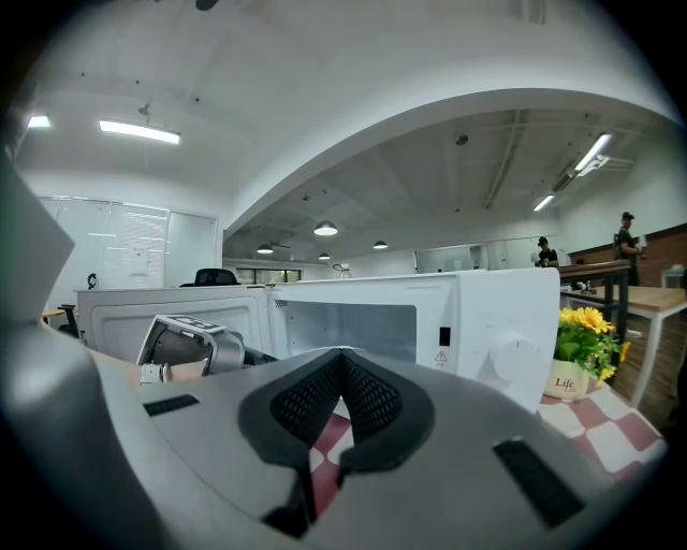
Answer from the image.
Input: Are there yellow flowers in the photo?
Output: Yes, on the right.
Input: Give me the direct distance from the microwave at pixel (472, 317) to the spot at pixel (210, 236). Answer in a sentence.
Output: I get 3.70 metres.
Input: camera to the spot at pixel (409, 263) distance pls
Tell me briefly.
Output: Roughly 5.58 metres.
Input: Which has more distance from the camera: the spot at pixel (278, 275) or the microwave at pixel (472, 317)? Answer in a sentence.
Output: It would be the spot at pixel (278, 275).
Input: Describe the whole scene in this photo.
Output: A gripper with dark, textured fingers points towards an open white appliance on a checkered cloth, with a pot of yellow flowers to its right. Behind it is a bright, white-walled room with ceiling lights, tables and glass panels. Two people in dark clothing are in the background on the right.
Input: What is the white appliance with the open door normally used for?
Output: Heating food.
